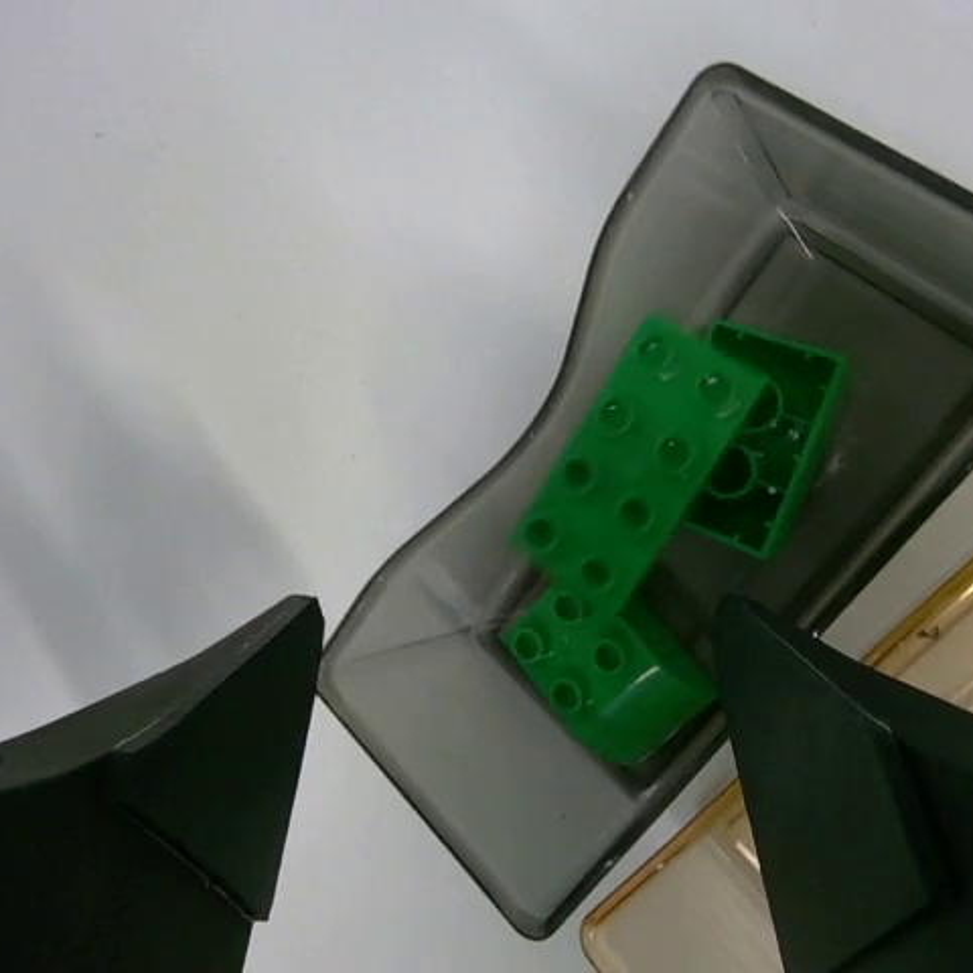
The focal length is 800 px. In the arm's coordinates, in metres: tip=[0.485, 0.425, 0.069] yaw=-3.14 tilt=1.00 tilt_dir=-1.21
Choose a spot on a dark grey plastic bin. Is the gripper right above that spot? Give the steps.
Dark grey plastic bin: pixel (767, 217)
Where the gripper would land: (609, 596)
Offset right in the picture ≈ 0.035 m
Offset up in the picture ≈ 0.091 m
Picture right, in the arm's axes = (cos(yaw), sin(yaw)) = (cos(-3.14), sin(-3.14)) = (-1.000, -0.002)
Picture up, in the arm's axes = (-sin(yaw), cos(yaw)) = (0.002, -1.000)
Move = offset right × picture right + offset up × picture up = 0.035 × (-1.000, -0.002) + 0.091 × (0.002, -1.000) = (-0.035, -0.091) m
Target = tip + move = (0.485, 0.425) + (-0.035, -0.091) = (0.450, 0.334) m
Distance to move = √((-0.035)² + (-0.091)²) = 0.097 m
Lined up (within 0.02 m)? 0.097 ≥ 0.02, so no
